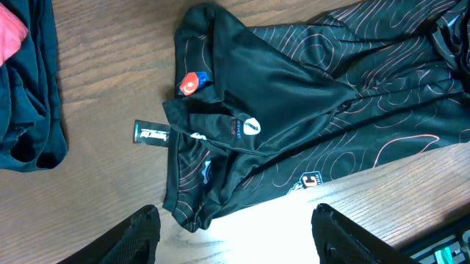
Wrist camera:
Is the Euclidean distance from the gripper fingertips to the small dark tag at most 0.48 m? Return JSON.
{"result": true}
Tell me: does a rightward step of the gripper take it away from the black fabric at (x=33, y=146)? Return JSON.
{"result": true}
